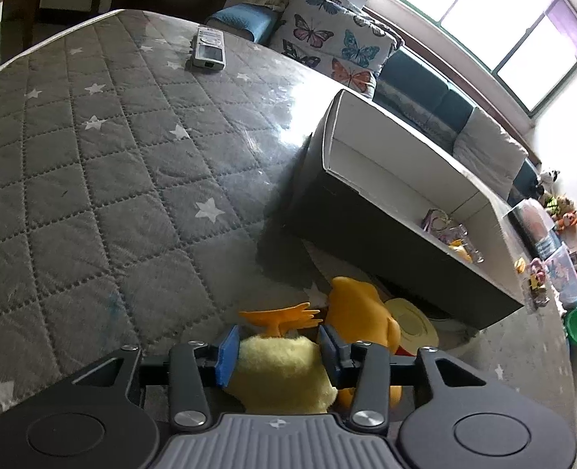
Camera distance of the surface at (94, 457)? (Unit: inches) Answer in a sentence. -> The distance from the camera to the surface at (94, 457) is 1.5 inches.
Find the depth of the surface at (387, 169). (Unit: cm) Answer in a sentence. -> The range from the camera to the surface at (387, 169) is 38.2 centimeters.
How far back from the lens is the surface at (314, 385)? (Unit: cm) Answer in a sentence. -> Along the camera's viewing axis, the surface at (314, 385) is 12.5 centimeters out.
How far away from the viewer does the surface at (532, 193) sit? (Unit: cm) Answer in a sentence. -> From the viewpoint of this photo, the surface at (532, 193) is 184.4 centimeters away.
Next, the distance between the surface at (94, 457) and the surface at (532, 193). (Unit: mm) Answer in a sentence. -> The vector from the surface at (94, 457) to the surface at (532, 193) has a length of 2713 millimeters.
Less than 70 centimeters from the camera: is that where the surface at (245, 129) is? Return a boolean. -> True
